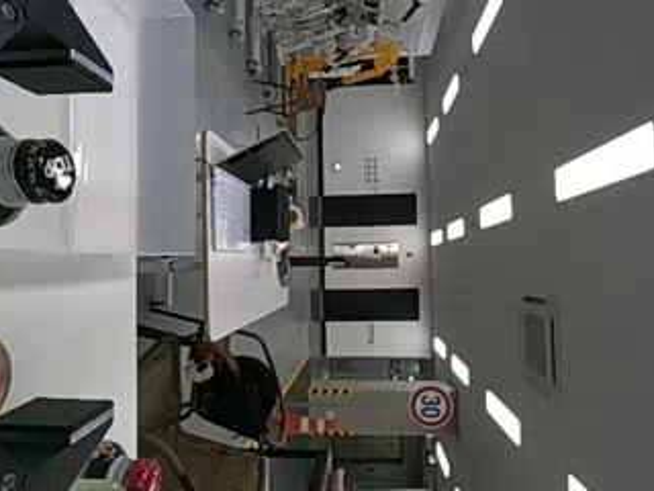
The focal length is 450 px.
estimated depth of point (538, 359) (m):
3.84
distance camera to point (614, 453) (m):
2.79
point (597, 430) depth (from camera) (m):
2.96
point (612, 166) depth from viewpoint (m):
2.78
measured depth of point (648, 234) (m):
2.46
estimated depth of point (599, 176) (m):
2.91
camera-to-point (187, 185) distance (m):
0.62
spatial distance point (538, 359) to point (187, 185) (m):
3.95
